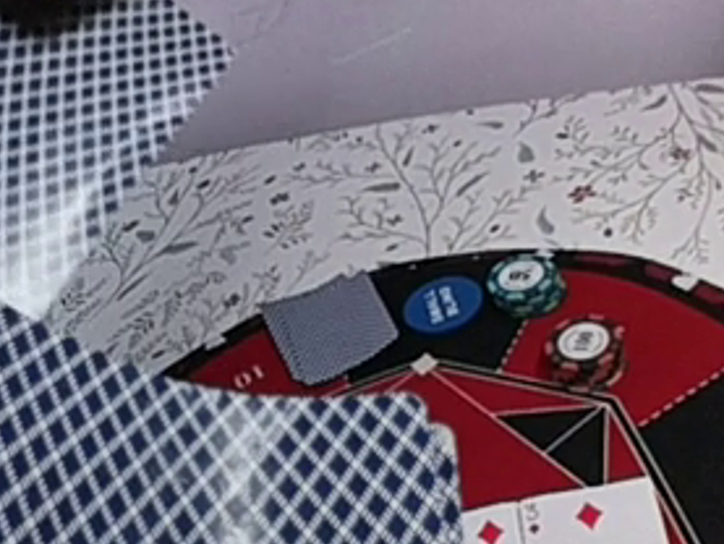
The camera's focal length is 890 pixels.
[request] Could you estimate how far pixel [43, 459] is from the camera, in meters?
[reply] Roughly 0.090m from the viewpoint.
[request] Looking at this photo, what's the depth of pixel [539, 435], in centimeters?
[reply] Approximately 42.4cm.
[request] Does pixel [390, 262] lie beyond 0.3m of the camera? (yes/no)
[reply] yes
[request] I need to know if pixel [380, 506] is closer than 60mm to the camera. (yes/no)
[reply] no
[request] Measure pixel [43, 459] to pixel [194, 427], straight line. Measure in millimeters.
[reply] Close to 18mm.
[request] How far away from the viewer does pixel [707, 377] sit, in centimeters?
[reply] Estimated at 41.6cm.
